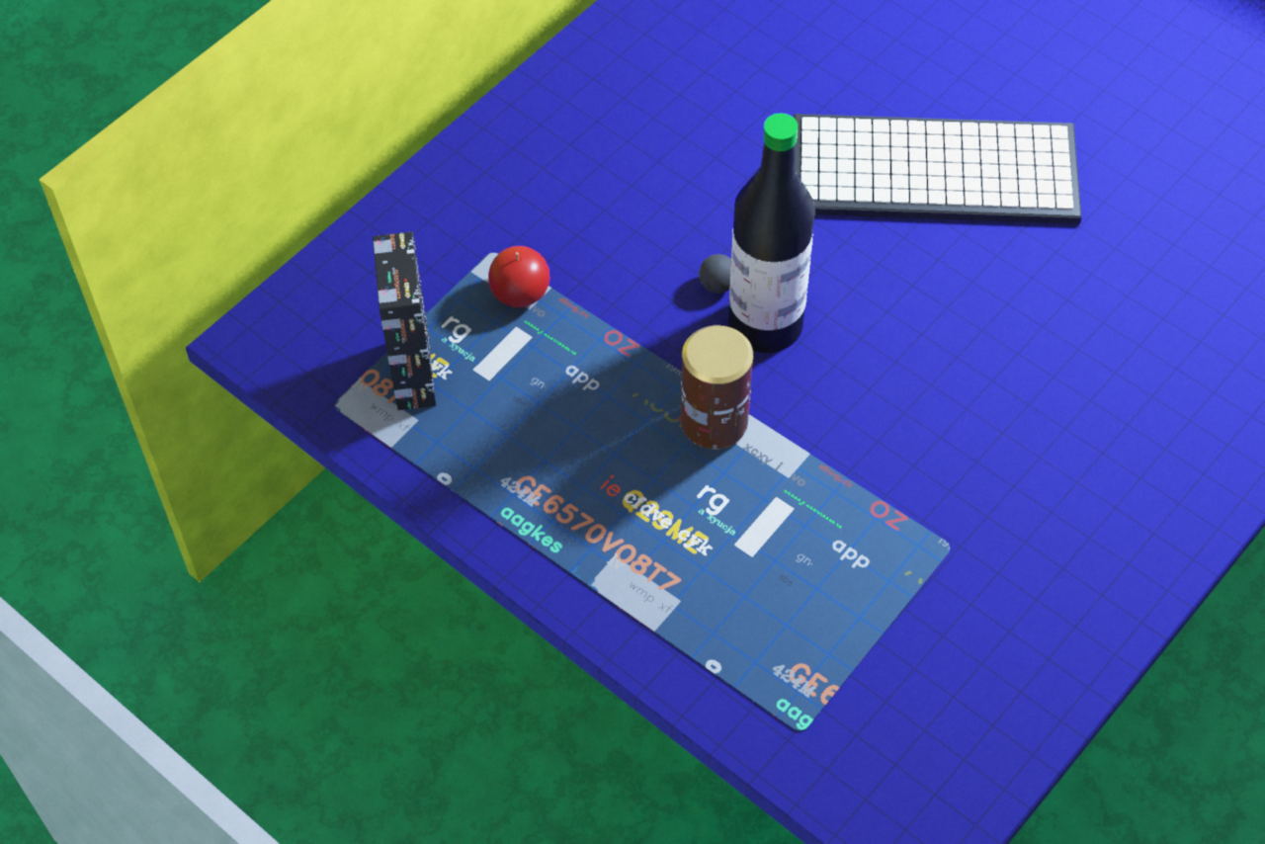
The bottle at column 772, row 245 sits 2.0 m from the camera.
The ball at column 716, row 273 sits 2.1 m from the camera.
The box at column 404, row 320 sits 2.0 m from the camera.
The point at column 747, row 388 sits 2.0 m from the camera.
The can at column 716, row 386 sits 2.0 m from the camera.
The point at column 603, row 118 sits 2.3 m from the camera.
Measured from the camera, the point at column 992, row 742 is 1.9 m away.
Of the point at column 38, row 177 and the point at column 99, row 165, the lower depth value goes to the point at column 99, row 165.
